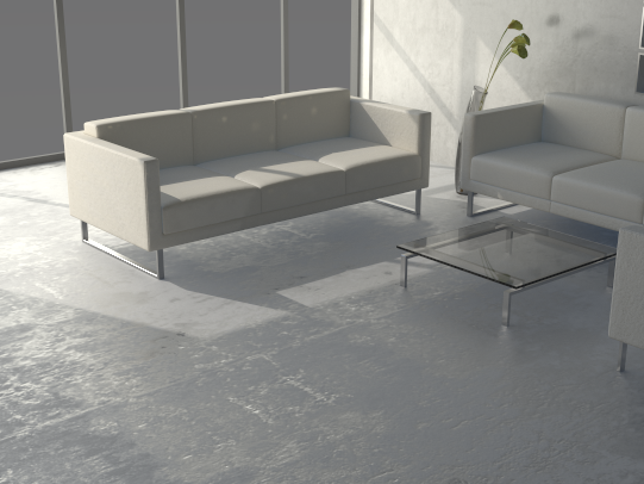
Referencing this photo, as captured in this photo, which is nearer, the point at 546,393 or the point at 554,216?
the point at 546,393

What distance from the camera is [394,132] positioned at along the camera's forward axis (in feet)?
20.2

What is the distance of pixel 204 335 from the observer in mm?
4424

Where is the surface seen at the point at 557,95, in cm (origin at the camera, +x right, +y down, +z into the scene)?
(138, -85, 619)

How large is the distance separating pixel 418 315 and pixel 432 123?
2.94 metres

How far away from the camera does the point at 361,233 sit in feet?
19.0

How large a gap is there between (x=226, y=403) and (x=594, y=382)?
1397mm

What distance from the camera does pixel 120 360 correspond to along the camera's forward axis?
4.18m

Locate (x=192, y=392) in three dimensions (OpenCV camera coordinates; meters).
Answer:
(-0.48, 0.56, 3.91)

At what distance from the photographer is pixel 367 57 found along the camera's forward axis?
8830 mm

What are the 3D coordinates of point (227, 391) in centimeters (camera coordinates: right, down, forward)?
(-35, 56, 392)

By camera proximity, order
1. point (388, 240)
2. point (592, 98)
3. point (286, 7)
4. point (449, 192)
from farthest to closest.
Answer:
point (286, 7), point (449, 192), point (592, 98), point (388, 240)

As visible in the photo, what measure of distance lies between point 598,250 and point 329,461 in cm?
207

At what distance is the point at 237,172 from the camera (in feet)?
18.2

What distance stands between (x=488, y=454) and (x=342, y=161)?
8.60 ft

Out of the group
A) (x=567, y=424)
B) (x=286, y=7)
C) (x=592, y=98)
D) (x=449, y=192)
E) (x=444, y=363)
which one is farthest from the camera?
(x=286, y=7)

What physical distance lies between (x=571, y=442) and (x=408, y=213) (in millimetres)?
2767

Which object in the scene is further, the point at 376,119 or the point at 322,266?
the point at 376,119

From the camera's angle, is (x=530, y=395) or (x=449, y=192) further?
(x=449, y=192)

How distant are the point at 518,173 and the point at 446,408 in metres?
2.25

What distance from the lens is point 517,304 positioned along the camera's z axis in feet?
15.7

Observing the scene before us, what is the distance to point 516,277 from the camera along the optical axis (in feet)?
15.0

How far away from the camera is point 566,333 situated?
4.46 m
